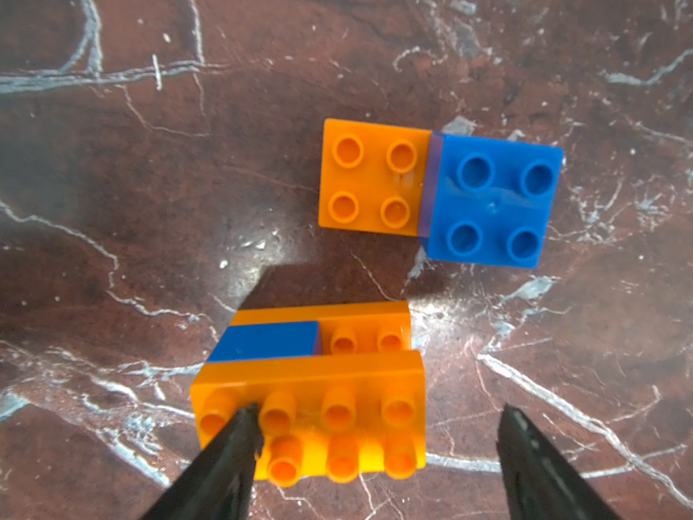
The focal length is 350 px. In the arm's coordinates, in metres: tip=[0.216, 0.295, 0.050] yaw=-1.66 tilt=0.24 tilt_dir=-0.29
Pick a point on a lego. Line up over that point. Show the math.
Lego: pixel (373, 156)
Going straight down, the gripper lands at: (379, 422)
Offset right in the picture ≈ -0.002 m
Offset up in the picture ≈ 0.065 m
Picture right, in the arm's axes = (cos(yaw), sin(yaw)) = (cos(-1.66), sin(-1.66)) = (-0.089, -0.996)
Picture up, in the arm's axes = (-sin(yaw), cos(yaw)) = (0.996, -0.089)
Move = offset right × picture right + offset up × picture up = -0.002 × (-0.089, -0.996) + 0.065 × (0.996, -0.089) = (0.065, -0.004) m
Goal = tip + move = (0.216, 0.295) + (0.065, -0.004) = (0.281, 0.291) m
Length of the move = √(0.065² + (-0.004)²) = 0.065 m
Lined up to begin with (within 0.02 m)? 0.065 ≥ 0.02, so no
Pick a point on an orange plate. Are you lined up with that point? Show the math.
Orange plate: pixel (359, 327)
Going straight down, the gripper lands at: (379, 422)
Offset right in the picture ≈ -0.006 m
Offset up in the picture ≈ 0.012 m
Picture right, in the arm's axes = (cos(yaw), sin(yaw)) = (cos(-1.66), sin(-1.66)) = (-0.089, -0.996)
Picture up, in the arm's axes = (-sin(yaw), cos(yaw)) = (0.996, -0.089)
Move = offset right × picture right + offset up × picture up = -0.006 × (-0.089, -0.996) + 0.012 × (0.996, -0.089) = (0.012, 0.005) m
Goal = tip + move = (0.216, 0.295) + (0.012, 0.005) = (0.228, 0.300) m
Length of the move = √(0.012² + 0.005²) = 0.013 m
Lined up (within 0.02 m)? 0.013 < 0.02, so yes
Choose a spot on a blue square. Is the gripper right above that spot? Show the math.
Blue square: pixel (490, 191)
Going straight down, the gripper lands at: (379, 422)
Offset right in the picture ≈ 0.029 m
Offset up in the picture ≈ 0.059 m
Picture right, in the arm's axes = (cos(yaw), sin(yaw)) = (cos(-1.66), sin(-1.66)) = (-0.089, -0.996)
Picture up, in the arm's axes = (-sin(yaw), cos(yaw)) = (0.996, -0.089)
Move = offset right × picture right + offset up × picture up = 0.029 × (-0.089, -0.996) + 0.059 × (0.996, -0.089) = (0.056, -0.034) m
Goal = tip + move = (0.216, 0.295) + (0.056, -0.034) = (0.272, 0.261) m
Length of the move = √(0.056² + (-0.034)²) = 0.066 m
Lined up (within 0.02 m)? 0.066 ≥ 0.02, so no
